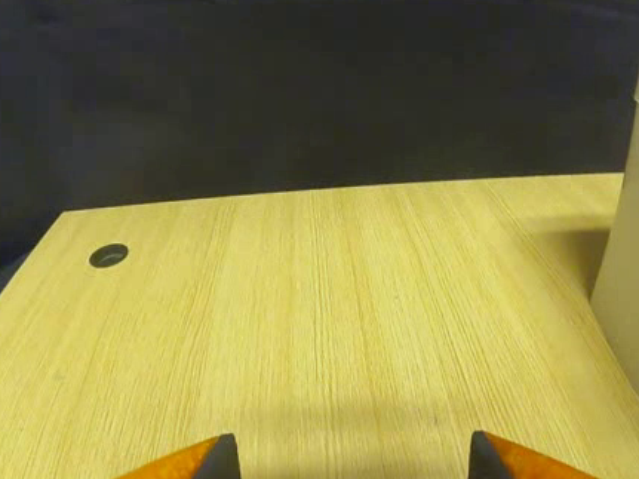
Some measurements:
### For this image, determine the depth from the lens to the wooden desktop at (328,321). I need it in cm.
42 centimetres

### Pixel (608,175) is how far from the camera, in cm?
58 centimetres

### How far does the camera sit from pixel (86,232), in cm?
56 centimetres

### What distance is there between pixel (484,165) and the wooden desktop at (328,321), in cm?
30 centimetres

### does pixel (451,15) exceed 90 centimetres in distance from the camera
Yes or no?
No

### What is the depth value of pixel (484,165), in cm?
56 centimetres

